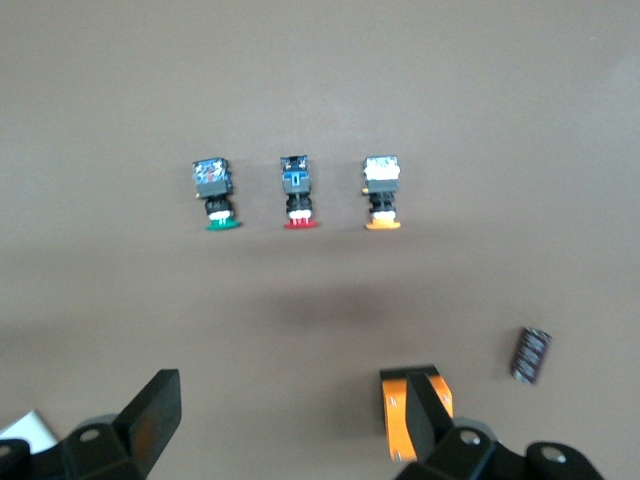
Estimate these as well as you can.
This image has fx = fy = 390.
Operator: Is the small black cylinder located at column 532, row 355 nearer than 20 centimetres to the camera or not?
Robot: No.
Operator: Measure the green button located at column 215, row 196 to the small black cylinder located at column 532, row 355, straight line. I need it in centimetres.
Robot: Around 41.5 centimetres.
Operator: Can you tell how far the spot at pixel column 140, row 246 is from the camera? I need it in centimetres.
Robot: Around 46.7 centimetres.
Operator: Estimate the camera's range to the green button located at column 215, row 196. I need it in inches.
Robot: Around 17.1 inches.
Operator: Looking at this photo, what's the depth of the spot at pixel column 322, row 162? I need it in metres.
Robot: Around 0.448 metres.
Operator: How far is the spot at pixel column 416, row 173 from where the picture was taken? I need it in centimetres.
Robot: Around 44.8 centimetres.
